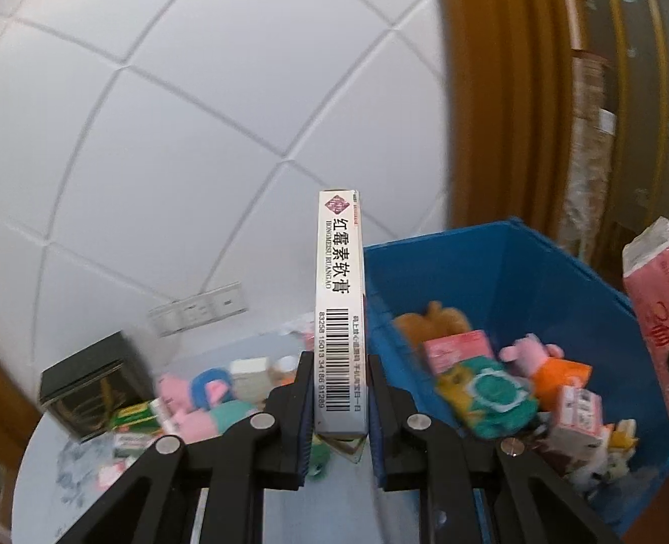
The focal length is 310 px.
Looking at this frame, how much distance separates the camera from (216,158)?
0.586 m

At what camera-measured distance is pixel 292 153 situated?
2.110 feet

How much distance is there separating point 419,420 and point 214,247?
0.673m

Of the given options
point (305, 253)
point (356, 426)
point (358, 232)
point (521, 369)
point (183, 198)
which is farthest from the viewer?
point (305, 253)

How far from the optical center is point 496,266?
64.8 centimetres

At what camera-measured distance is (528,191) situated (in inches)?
30.27

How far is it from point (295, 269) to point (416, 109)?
0.516 metres

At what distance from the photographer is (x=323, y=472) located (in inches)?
19.00

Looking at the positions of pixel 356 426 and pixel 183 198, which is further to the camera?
pixel 183 198

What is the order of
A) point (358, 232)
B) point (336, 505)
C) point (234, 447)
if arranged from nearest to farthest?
point (234, 447) < point (358, 232) < point (336, 505)

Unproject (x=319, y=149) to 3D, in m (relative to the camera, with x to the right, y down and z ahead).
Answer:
(-0.034, -0.276, 0.658)

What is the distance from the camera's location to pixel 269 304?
0.794 metres

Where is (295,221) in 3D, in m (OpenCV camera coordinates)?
(-0.091, -0.118, 0.720)

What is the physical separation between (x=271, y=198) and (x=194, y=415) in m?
0.483

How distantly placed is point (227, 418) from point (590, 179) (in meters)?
1.396

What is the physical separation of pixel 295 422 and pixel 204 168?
62.5 centimetres

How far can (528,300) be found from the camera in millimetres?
570

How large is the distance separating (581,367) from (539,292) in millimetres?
184

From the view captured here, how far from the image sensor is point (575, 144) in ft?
2.612

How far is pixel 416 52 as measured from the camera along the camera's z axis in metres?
0.610

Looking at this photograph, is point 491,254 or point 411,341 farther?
point 491,254

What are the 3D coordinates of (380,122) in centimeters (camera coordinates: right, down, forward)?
(11.0, -36.0, 67.7)

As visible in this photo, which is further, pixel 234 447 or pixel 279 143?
pixel 279 143
